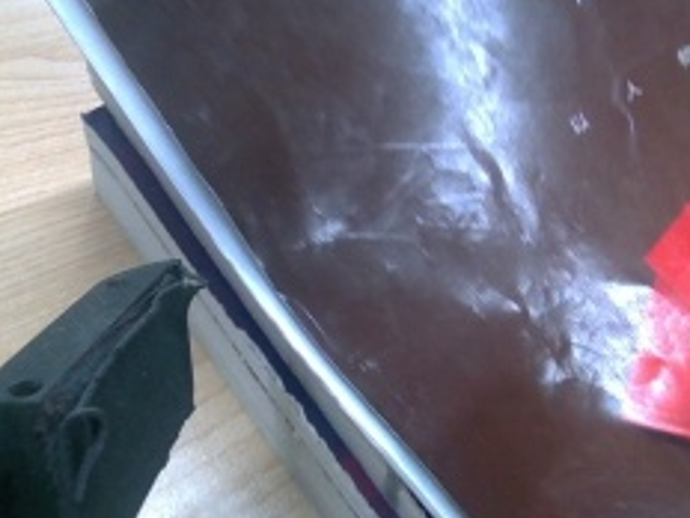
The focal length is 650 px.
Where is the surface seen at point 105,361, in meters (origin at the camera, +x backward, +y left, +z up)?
(-0.072, 0.026, -0.011)

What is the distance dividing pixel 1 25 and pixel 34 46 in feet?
0.049

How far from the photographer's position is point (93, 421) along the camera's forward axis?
0.069m

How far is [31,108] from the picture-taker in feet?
0.662

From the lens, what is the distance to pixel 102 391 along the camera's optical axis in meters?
0.071

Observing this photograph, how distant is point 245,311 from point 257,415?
1.12 inches

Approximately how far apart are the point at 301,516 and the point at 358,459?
3.0 centimetres

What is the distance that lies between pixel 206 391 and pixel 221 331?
0.020 m

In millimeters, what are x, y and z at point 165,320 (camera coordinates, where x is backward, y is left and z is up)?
(-85, 23, -8)

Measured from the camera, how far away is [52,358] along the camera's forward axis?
69 millimetres

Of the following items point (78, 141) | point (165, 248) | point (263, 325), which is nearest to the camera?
point (263, 325)

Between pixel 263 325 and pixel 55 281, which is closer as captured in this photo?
pixel 263 325

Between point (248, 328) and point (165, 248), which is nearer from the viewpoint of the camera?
point (248, 328)

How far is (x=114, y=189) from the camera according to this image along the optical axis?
0.554 feet

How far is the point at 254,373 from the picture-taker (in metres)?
0.139

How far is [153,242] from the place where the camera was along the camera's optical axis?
16.0cm

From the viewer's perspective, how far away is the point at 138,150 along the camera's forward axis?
0.502 ft

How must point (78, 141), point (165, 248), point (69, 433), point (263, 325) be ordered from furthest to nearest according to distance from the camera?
point (78, 141) → point (165, 248) → point (263, 325) → point (69, 433)

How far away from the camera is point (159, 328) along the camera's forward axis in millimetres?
83

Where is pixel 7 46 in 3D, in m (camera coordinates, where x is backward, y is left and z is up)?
(-0.217, 0.111, 0.070)

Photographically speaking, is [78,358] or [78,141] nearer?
[78,358]

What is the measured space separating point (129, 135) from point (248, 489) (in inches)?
3.40

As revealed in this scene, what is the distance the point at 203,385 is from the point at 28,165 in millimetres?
86
